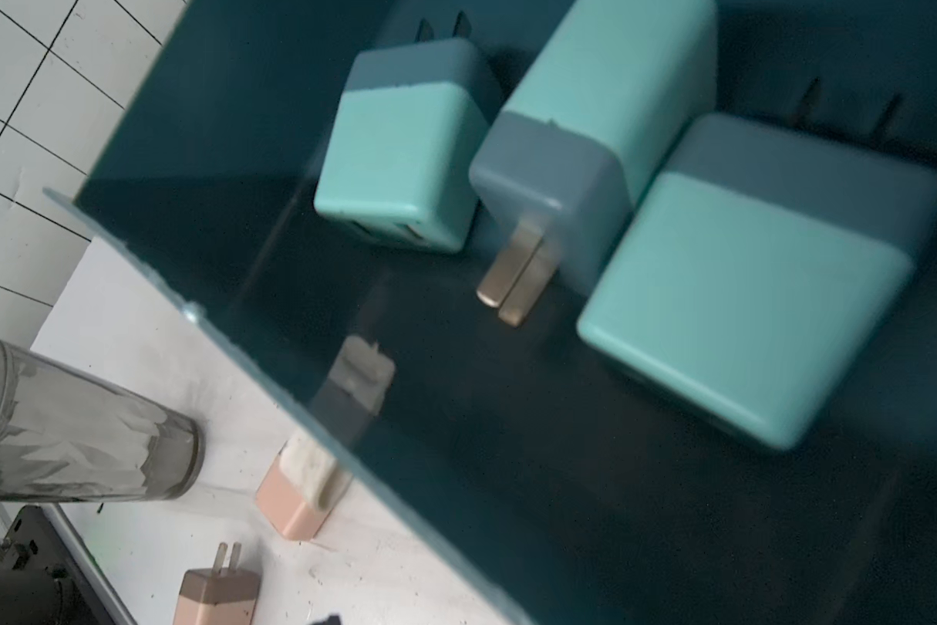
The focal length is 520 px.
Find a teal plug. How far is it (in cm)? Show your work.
Position in the image: (781, 230)
Edge pixels: (687, 401), (830, 141)
Span in pixels = sqrt((830 - 687)**2 + (401 - 141)**2) = 297 px
Physical span ~ 4.6 cm
Distance = focal length * physical span / span in pixels = 520 * 4.6 / 297 = 8.1 cm
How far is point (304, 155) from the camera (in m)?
0.171
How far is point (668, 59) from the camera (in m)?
0.090
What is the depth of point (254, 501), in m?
0.315
